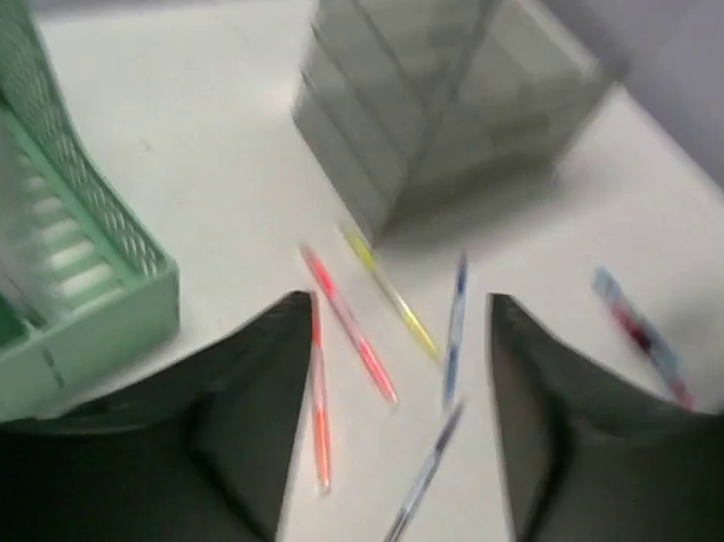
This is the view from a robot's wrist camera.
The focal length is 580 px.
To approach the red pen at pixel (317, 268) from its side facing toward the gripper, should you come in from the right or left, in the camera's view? right
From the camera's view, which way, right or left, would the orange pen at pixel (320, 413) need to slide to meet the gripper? right
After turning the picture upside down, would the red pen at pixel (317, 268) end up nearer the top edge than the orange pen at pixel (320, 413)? no
